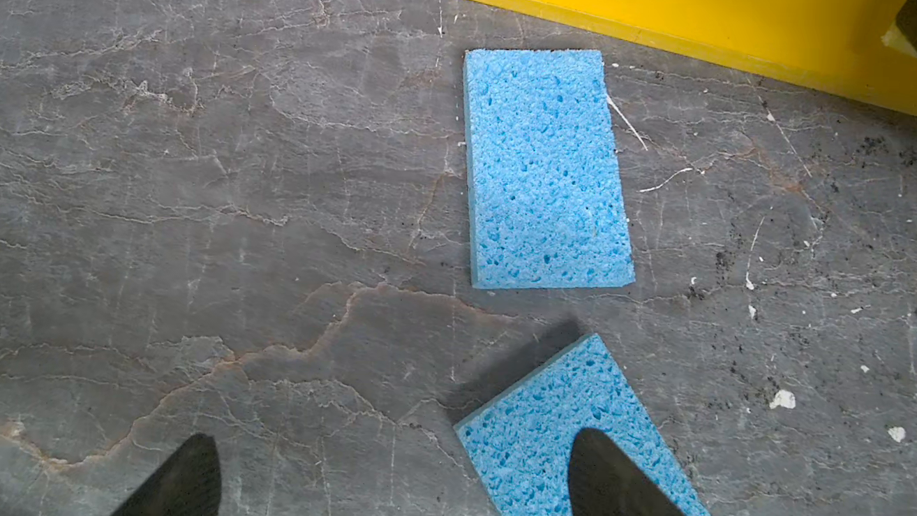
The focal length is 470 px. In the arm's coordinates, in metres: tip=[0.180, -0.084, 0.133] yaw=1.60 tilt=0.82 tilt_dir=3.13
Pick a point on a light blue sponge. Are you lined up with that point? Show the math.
Light blue sponge: pixel (543, 167)
Going straight down, the gripper lands at: (377, 423)
Gap right in the picture ~ 0.084 m
Gap up in the picture ~ 0.113 m
Picture right, in the arm's axes = (cos(yaw), sin(yaw)) = (cos(1.60), sin(1.60)) = (-0.029, 1.000)
Picture up, in the arm's axes = (-sin(yaw), cos(yaw)) = (-1.000, -0.029)
Move = gap right * picture right + gap up * picture up = 0.084 * (-0.029, 1.000) + 0.113 * (-1.000, -0.029) = (-0.115, 0.081) m
Goal = tip + move = (0.180, -0.084) + (-0.115, 0.081) = (0.065, -0.003) m
Length of the move = sqrt((-0.115)**2 + 0.081**2) = 0.141 m
Lined up (within 0.02 m)? 0.141 >= 0.02, so no
